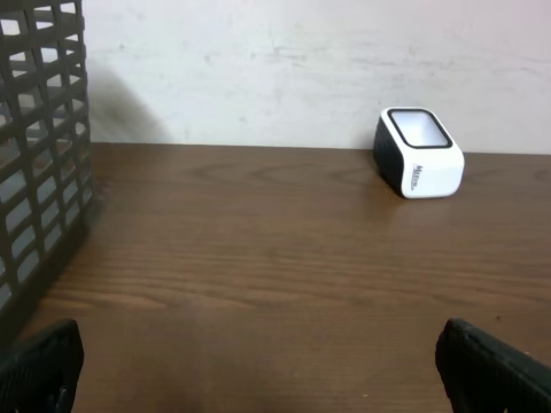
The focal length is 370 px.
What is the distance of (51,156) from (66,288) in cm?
12.3

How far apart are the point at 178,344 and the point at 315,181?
1.024 ft

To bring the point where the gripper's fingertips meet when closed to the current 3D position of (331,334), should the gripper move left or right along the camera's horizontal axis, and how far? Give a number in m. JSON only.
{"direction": "right", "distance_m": 0.050}

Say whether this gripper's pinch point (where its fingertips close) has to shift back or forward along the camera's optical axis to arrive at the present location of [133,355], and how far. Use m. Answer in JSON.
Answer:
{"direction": "forward", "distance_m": 0.179}

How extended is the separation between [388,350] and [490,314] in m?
0.111

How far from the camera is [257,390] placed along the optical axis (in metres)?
0.259

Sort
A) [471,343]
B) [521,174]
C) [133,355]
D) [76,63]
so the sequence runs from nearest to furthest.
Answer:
[471,343], [133,355], [76,63], [521,174]

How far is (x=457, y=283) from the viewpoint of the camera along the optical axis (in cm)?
36.9

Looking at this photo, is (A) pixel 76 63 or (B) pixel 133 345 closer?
(B) pixel 133 345

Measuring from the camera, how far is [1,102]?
21.0cm

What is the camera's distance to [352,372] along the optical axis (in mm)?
277

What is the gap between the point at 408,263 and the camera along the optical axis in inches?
15.33

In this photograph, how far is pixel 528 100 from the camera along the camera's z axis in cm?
62.3

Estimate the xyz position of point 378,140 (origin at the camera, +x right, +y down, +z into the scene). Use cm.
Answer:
(15.0, -9.6, 55.2)

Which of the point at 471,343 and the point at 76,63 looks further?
the point at 76,63

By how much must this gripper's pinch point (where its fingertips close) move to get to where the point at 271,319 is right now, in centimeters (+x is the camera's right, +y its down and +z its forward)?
(0.1, 6.1, 21.9)

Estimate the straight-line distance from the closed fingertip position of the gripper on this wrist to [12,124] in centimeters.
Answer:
21.9

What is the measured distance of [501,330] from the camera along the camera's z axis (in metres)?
0.322

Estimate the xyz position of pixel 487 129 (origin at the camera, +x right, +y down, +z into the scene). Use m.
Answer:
(0.359, -0.131, 0.644)

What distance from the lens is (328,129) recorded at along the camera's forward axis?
2.035 ft

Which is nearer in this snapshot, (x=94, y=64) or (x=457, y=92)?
(x=94, y=64)

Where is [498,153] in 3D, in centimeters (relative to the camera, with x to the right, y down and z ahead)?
(39.3, -9.4, 67.0)

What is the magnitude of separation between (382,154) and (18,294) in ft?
1.519

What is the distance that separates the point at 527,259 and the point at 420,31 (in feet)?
1.152

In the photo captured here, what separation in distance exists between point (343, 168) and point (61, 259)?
399 millimetres

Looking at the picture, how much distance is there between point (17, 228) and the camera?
0.245 m

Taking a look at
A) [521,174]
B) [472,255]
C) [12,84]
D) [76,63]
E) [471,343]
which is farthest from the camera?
[521,174]
